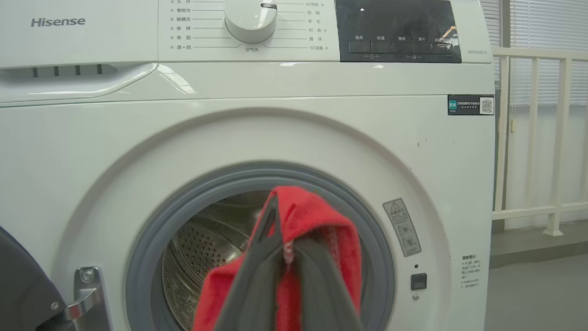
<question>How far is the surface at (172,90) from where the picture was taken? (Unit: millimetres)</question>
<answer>276 millimetres</answer>
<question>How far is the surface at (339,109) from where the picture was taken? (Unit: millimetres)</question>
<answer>291 millimetres</answer>
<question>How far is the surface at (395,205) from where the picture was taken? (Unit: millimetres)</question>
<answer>320 millimetres</answer>
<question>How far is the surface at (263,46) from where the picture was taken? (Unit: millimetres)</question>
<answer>281 millimetres</answer>
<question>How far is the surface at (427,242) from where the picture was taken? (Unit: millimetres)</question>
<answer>324 millimetres</answer>
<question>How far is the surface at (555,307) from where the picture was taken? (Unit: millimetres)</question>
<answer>986 millimetres</answer>
